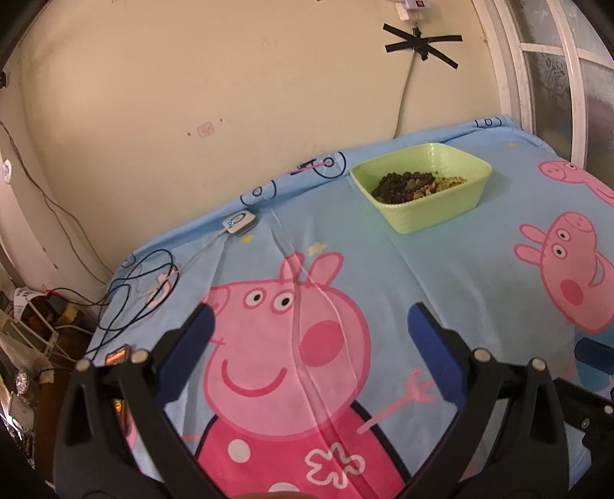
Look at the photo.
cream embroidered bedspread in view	no
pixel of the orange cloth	not in view
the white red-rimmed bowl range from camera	can't see any white red-rimmed bowl
light green plastic tub position in the image	(430, 213)
